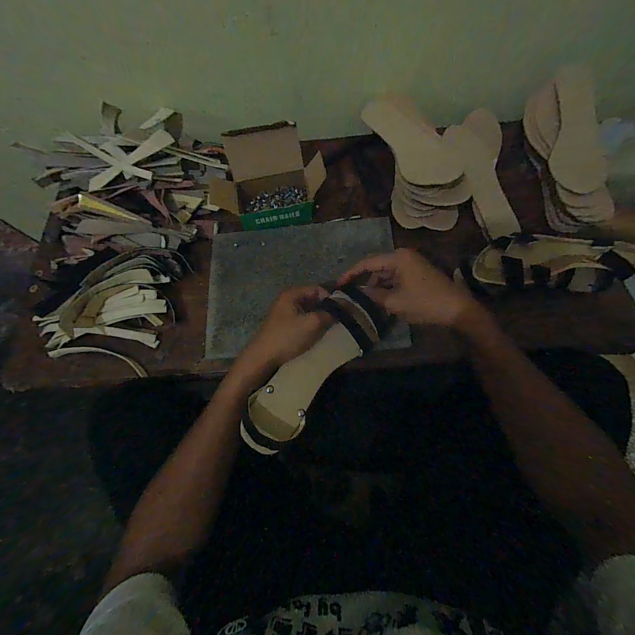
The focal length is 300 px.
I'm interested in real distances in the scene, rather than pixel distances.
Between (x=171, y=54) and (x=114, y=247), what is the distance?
1.103 ft

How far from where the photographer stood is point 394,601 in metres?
0.30

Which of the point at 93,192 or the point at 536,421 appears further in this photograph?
the point at 93,192

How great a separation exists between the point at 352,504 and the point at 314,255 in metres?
0.35

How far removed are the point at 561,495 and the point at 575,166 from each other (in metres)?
0.45

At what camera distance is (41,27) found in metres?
0.42

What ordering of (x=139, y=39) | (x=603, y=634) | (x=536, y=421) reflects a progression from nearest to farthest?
1. (x=603, y=634)
2. (x=536, y=421)
3. (x=139, y=39)

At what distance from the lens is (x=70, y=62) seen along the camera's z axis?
45.1 centimetres

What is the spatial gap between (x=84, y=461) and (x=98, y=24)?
614 mm

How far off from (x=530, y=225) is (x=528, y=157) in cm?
11.3

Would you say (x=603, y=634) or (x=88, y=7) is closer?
(x=603, y=634)

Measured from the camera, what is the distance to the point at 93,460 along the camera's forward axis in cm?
35.5

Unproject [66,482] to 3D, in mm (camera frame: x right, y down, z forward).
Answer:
(-276, 182, 326)

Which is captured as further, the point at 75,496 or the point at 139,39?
the point at 139,39

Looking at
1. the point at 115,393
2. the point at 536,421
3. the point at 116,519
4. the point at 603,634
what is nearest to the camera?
the point at 603,634

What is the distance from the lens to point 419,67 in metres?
0.51

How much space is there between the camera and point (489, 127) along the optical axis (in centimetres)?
51.4

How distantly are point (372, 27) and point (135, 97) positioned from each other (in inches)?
16.20

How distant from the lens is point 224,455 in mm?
318

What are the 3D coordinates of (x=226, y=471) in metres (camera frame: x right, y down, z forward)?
(-0.098, 0.165, 0.318)

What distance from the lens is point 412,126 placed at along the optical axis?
1.808 feet

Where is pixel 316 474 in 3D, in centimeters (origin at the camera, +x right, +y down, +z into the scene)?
(-0.1, 19.3, 36.5)

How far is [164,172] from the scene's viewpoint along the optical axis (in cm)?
49.5
